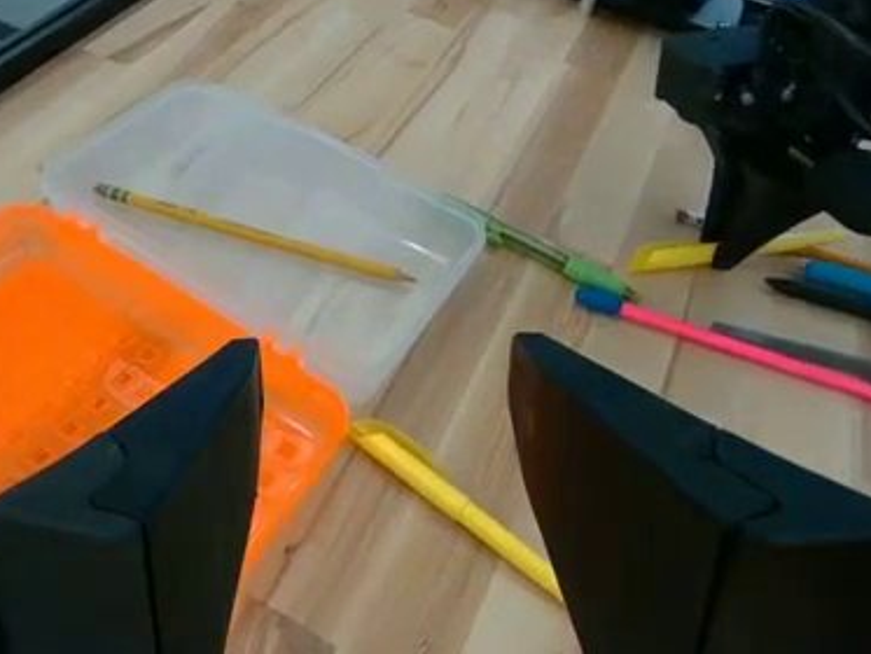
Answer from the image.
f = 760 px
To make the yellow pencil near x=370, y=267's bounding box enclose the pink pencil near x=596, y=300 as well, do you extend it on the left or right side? right
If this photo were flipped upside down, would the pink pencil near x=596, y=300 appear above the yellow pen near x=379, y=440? no
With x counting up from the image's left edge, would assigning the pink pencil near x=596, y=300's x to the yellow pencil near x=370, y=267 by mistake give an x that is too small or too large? too large
